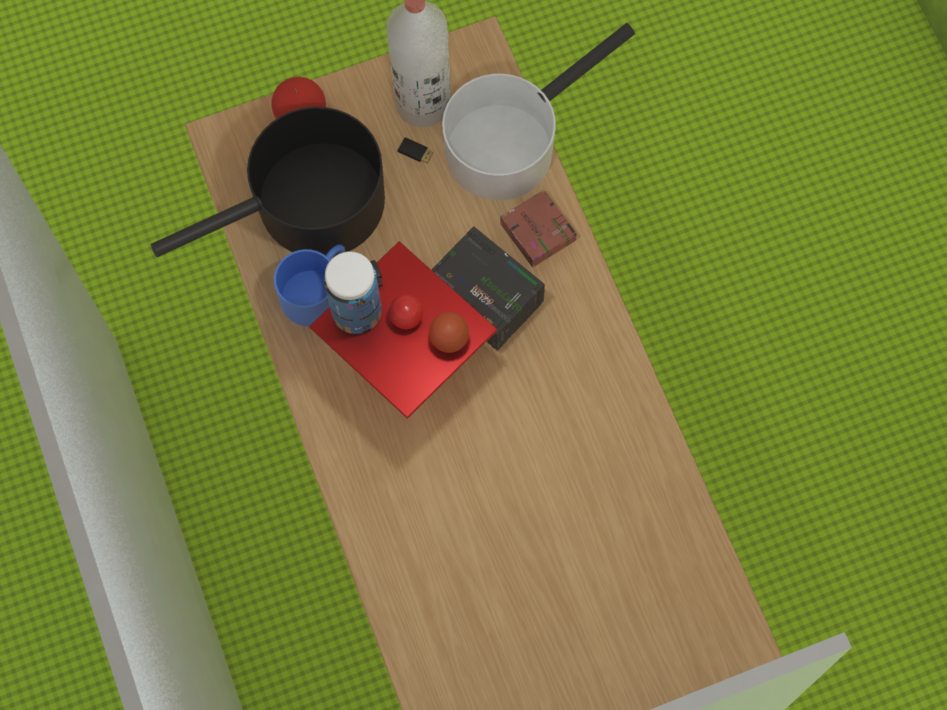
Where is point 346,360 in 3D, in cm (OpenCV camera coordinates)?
(-17.9, 0.7, 249.8)

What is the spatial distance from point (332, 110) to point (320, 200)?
149mm

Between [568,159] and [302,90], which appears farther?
[568,159]

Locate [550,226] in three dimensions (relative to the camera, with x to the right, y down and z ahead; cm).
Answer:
(11.6, -19.3, 266.9)

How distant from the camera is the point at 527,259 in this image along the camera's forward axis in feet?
8.782

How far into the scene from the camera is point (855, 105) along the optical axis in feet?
11.787

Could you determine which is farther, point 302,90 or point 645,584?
point 302,90

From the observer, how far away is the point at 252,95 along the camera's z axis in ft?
11.864

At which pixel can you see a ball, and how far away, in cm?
[448,332], 245.1 cm

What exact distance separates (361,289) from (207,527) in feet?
3.550

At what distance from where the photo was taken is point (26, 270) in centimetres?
237.6

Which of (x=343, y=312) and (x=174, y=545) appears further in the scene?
(x=174, y=545)

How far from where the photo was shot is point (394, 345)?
2505 mm

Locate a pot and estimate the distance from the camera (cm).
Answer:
(306, 184), 272.4 cm

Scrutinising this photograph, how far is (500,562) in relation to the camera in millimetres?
2528

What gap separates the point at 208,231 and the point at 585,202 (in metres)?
1.141

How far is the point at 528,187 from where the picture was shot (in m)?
2.701

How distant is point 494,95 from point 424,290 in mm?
386

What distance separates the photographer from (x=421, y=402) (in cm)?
247.6
